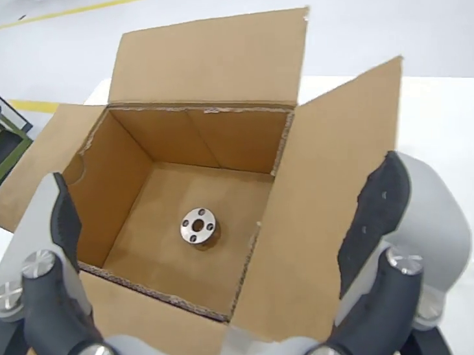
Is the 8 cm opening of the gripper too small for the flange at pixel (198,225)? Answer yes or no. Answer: no
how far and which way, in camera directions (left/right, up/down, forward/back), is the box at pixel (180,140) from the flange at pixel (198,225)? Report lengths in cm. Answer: 3.1 cm to the left / 13.0 cm up / 3.1 cm forward
